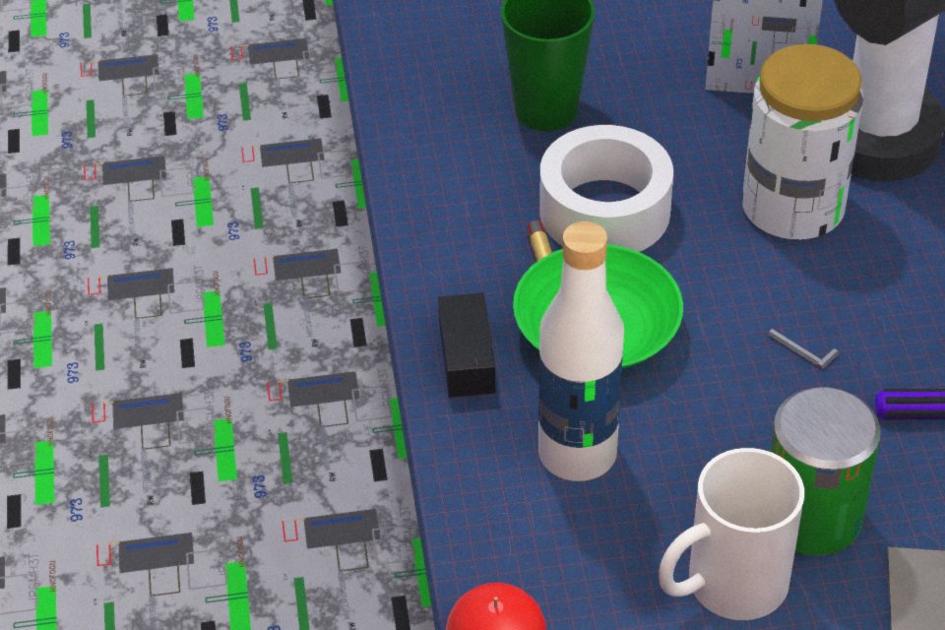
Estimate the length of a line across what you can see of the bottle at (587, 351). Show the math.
Real span ≈ 5.9 cm
Edge pixels: (539, 350), (622, 352)
Span in pixels = √((622 - 539)² + (352 - 350)²) = 83 px
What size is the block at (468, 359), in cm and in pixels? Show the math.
Real span ≈ 8.4 cm
Edge pixels: (460, 294), (473, 395)
Span in pixels = √((473 - 460)² + (395 - 294)²) = 102 px
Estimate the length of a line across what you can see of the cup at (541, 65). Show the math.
Real span ≈ 6.6 cm
Edge pixels: (508, 65), (585, 65)
Span in pixels = 585 - 508 = 77 px
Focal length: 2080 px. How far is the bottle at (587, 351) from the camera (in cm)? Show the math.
Depth = focal length × real span / span in pixels = 2080 × 5.9 / 83 = 147.9 cm
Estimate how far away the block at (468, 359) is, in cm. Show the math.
Depth = focal length × real span / span in pixels = 2080 × 8.4 / 102 = 171.3 cm
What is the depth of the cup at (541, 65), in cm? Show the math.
Depth = focal length × real span / span in pixels = 2080 × 6.6 / 77 = 178.3 cm
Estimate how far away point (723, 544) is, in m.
1.420
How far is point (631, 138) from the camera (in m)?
1.746
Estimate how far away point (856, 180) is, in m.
1.776
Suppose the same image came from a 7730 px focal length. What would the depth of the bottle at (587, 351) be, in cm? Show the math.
Depth = focal length × real span / span in pixels = 7730 × 5.9 / 83 = 549.5 cm
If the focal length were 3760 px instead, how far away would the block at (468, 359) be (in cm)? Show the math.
Depth = focal length × real span / span in pixels = 3760 × 8.4 / 102 = 309.6 cm
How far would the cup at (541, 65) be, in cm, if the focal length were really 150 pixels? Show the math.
Depth = focal length × real span / span in pixels = 150 × 6.6 / 77 = 12.9 cm
